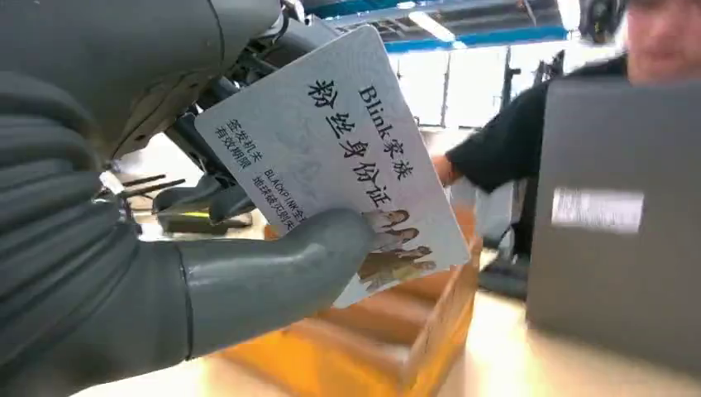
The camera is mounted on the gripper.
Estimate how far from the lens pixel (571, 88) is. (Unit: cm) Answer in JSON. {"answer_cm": 32}
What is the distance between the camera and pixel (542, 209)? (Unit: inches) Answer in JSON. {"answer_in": 14}
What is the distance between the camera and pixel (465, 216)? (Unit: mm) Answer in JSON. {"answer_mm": 338}
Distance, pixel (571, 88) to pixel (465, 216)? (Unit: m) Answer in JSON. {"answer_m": 0.15}
